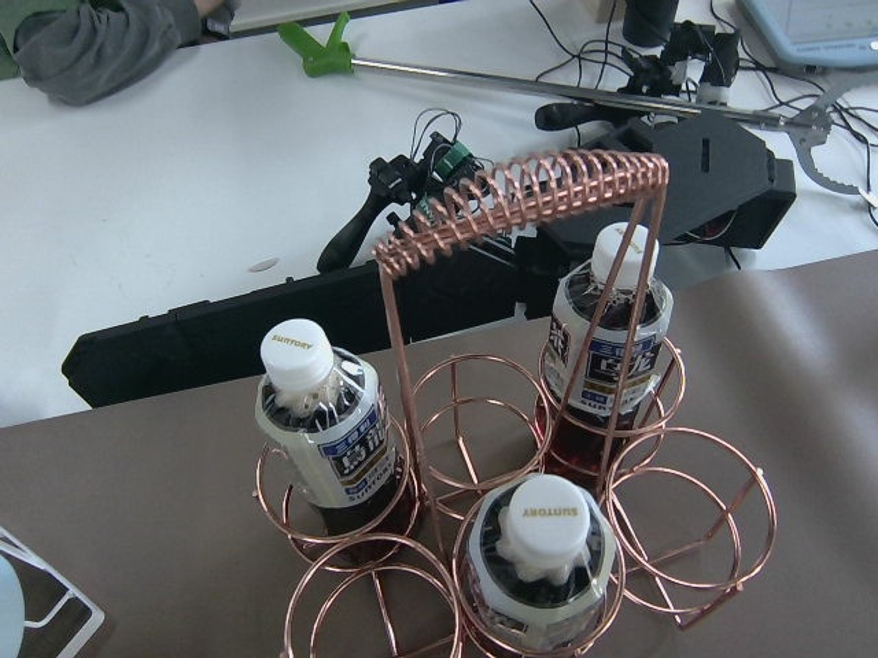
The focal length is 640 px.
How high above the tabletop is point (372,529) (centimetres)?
around 7.3 centimetres
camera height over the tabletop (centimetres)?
around 45.0 centimetres
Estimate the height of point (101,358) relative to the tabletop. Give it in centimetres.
around 2.7 centimetres
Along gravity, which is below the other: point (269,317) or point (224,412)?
point (224,412)
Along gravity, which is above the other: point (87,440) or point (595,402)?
point (595,402)
